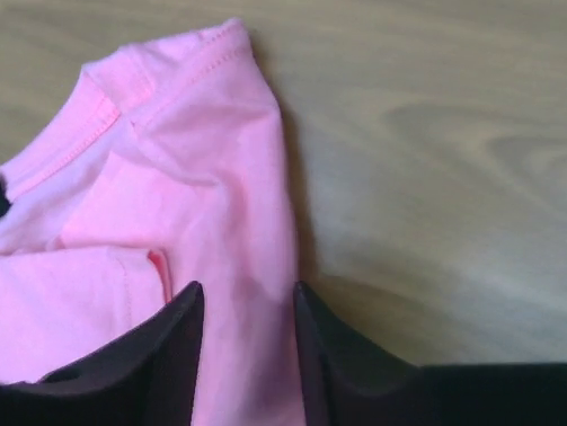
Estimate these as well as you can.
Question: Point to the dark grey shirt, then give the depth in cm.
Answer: I'd need a view that shows the dark grey shirt, and this one doesn't.

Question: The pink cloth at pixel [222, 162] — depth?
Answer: The image puts the pink cloth at pixel [222, 162] at a depth of 16.7 centimeters.

